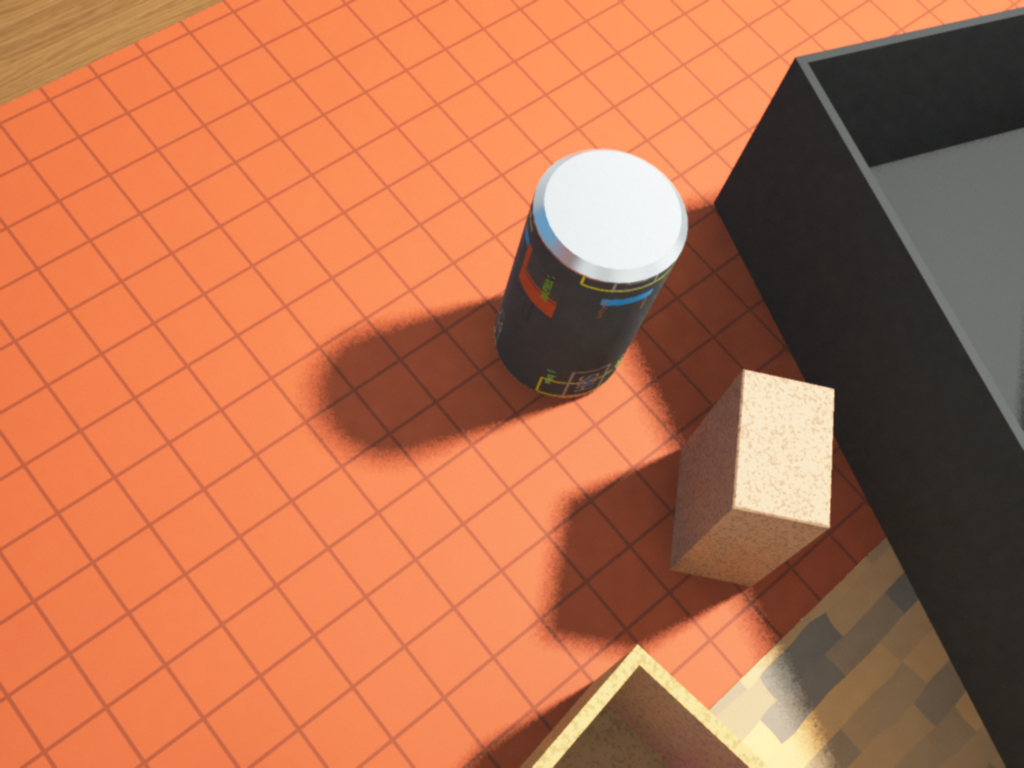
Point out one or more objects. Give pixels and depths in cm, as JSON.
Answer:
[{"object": "can", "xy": [587, 270], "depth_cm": 45.7}]

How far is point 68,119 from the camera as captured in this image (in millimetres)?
589

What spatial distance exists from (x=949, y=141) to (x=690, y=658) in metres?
0.349

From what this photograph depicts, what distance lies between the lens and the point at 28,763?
1.505ft

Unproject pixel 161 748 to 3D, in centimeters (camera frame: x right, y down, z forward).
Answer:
(-14.5, 15.0, 46.9)

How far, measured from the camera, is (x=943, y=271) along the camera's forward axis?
63.0 centimetres

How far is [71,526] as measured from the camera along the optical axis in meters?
0.501

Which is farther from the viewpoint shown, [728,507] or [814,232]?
[814,232]

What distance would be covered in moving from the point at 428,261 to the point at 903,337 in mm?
236

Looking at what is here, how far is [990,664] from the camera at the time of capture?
51.0cm

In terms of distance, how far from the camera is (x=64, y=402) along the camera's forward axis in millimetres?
524

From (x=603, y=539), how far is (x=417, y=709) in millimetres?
117

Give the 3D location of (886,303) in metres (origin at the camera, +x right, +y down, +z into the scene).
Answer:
(0.168, -0.036, 0.508)

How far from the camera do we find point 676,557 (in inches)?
20.73

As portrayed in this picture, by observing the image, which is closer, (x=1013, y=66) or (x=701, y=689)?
(x=701, y=689)

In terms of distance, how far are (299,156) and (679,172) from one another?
209 mm

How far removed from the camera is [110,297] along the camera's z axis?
1.805 ft

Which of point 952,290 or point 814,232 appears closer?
point 814,232
